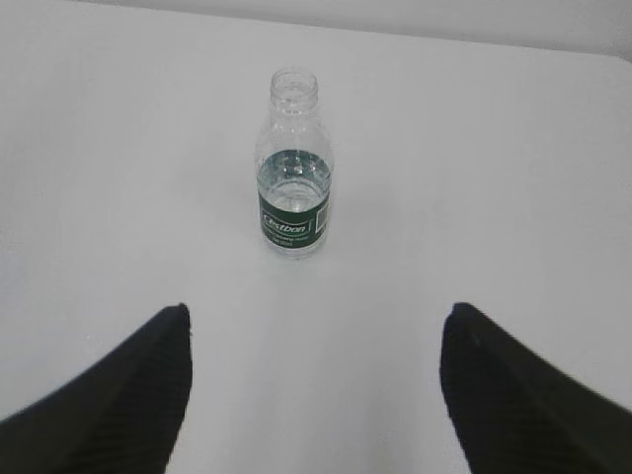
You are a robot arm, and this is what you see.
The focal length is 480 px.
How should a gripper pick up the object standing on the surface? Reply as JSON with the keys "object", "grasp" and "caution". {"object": "clear bottle", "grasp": "close the fingers around the sides of the body and lift straight up", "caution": "squeeze gently so it does not buckle, and avoid tipping it over"}
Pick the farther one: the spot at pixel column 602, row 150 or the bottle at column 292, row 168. The spot at pixel column 602, row 150 sits farther back.
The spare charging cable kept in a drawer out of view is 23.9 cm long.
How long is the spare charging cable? The spare charging cable is 23.9 cm long.
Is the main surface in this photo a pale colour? Yes, it is.
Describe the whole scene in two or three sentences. A small clear bottle with a green label stands upright on a plain, pale surface. Two dark gripper fingers reach in from the bottom left and bottom right corners. Nothing else is on the surface.
